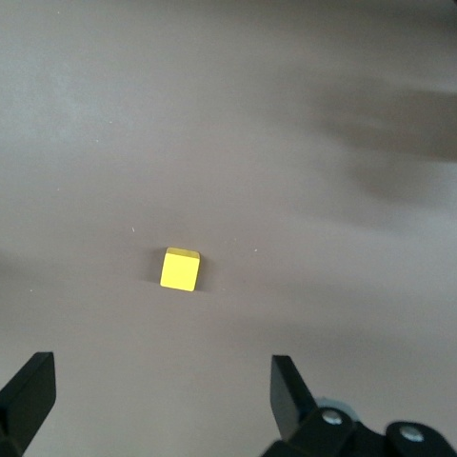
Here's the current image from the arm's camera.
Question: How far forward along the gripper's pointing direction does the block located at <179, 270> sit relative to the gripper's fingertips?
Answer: 36.3 cm

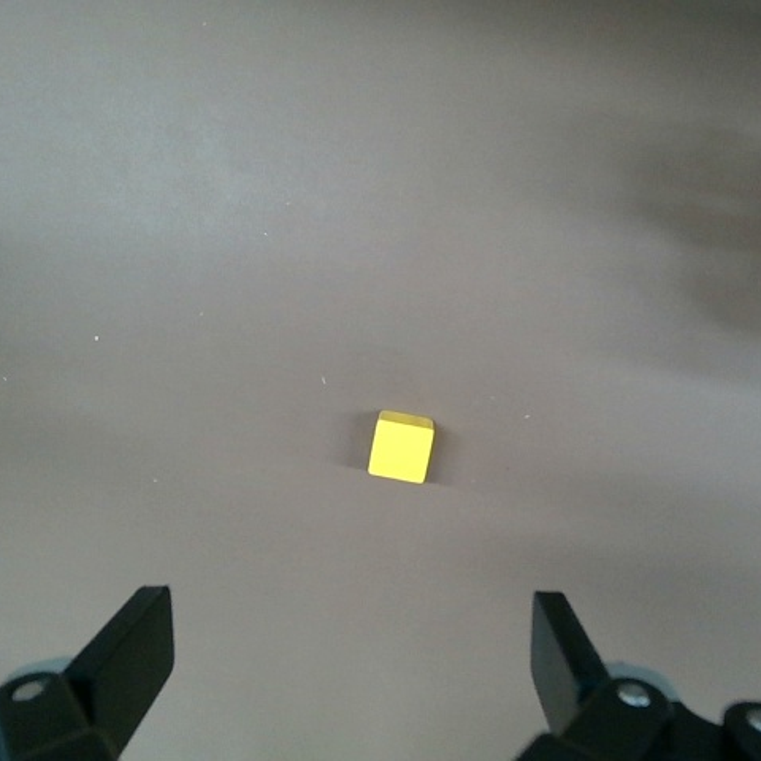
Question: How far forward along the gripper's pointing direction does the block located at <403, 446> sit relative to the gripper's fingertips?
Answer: 36.5 cm

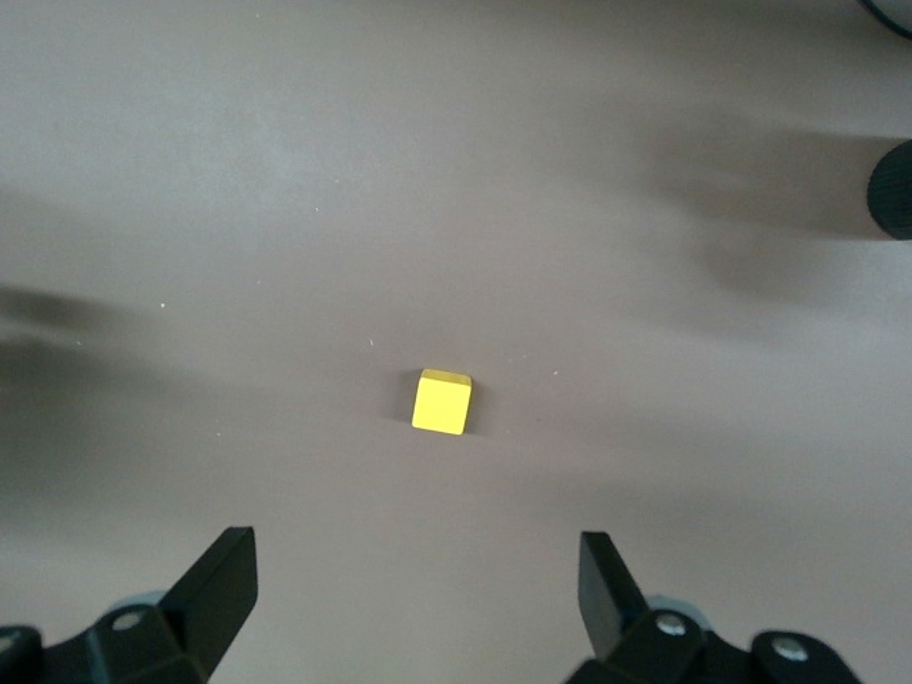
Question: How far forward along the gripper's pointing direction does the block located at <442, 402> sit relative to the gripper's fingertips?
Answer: 36.1 cm

